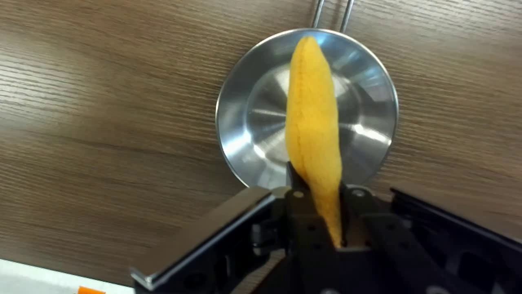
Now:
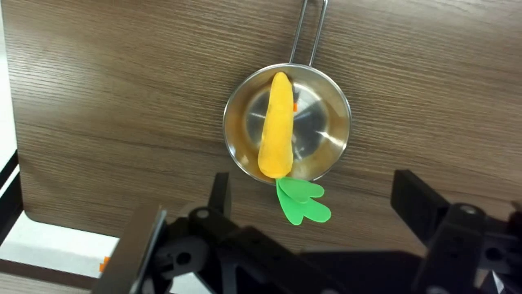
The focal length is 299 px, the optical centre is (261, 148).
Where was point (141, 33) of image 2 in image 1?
out of view
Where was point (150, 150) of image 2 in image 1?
[115, 154]
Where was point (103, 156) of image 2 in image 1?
[52, 160]
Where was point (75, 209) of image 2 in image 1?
[12, 234]
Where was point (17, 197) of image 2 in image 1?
out of view
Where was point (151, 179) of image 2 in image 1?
[116, 194]
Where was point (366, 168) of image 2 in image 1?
[409, 184]
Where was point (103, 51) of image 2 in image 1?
[54, 14]
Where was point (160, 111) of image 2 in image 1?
[131, 99]
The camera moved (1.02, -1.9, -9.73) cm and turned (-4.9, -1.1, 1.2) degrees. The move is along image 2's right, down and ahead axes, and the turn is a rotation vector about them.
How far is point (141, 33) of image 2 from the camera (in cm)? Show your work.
Same point in image 1: out of view, so can't triangulate
Depth ~ 32.5 cm
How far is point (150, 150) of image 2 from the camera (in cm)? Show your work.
Same point in image 1: (115, 154)
Lens distortion: small
With the camera's turn undone = (115, 154) rotated by (4.9, 1.1, -1.2) degrees = (122, 131)
Shift in x = 122 - 150 = -28 px
Pixels from centre = 122 - 261 = -139 px
Depth = (focal length * move right - pixels from centre * move ahead) / shift = (299 * 1.02 - (-139) * (-9.73)) / (-28) = (304.98 - 1352.47) / (-28) = -1047.49 / (-28) = 37.4 cm
